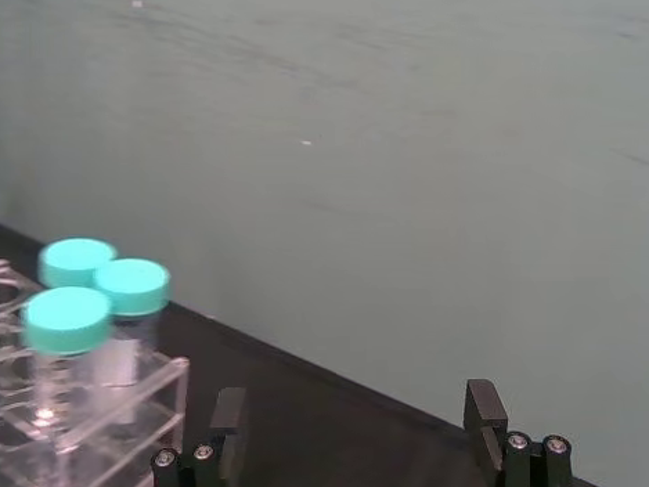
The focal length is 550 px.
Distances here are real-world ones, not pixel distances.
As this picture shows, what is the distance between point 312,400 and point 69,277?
0.196 m

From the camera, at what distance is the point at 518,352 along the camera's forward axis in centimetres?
74.9

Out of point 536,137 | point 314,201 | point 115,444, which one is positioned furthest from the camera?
point 314,201

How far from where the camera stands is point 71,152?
3.173 feet

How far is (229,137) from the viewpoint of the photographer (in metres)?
0.818

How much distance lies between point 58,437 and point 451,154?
22.02 inches

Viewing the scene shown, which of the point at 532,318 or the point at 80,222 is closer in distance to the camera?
the point at 532,318

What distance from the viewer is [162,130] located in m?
0.865

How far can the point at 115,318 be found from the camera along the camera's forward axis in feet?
0.847

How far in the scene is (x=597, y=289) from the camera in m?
0.669

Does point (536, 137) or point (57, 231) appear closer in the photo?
point (536, 137)

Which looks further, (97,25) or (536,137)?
(97,25)

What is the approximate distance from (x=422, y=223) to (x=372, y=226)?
73 millimetres

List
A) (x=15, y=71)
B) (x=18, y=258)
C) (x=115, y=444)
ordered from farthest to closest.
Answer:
(x=15, y=71) > (x=18, y=258) > (x=115, y=444)

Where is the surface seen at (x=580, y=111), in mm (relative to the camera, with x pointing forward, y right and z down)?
(601, 290, -150)

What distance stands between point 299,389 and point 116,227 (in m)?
0.699

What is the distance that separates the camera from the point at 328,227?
80.2cm

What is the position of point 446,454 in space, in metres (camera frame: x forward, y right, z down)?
(0.371, 0.082, 0.141)

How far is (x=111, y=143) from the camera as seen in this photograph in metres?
0.919

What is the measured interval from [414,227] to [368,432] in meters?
0.409

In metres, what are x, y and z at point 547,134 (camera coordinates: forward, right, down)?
(0.626, 0.261, -0.128)

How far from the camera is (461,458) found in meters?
0.370

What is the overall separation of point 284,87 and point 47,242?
25.18 inches
